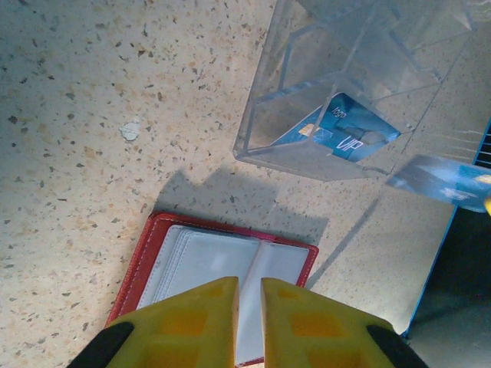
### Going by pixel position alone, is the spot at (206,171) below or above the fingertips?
above

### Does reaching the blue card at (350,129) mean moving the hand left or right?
right

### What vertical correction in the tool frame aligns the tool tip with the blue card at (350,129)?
0.9 inches up

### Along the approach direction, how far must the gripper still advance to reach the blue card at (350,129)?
4.1 inches

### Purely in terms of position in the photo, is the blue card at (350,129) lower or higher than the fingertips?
higher

